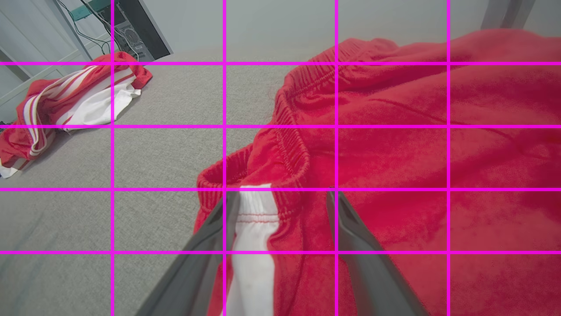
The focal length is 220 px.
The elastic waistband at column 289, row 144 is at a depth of 0.118 metres.
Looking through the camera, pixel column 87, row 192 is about 0.186 metres away.
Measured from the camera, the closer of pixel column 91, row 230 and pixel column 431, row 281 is pixel column 431, row 281.
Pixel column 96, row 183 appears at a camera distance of 0.189 metres.
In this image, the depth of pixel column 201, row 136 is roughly 0.180 metres.
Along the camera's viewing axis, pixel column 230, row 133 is 0.170 metres out.
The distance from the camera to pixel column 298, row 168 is 0.109 metres.
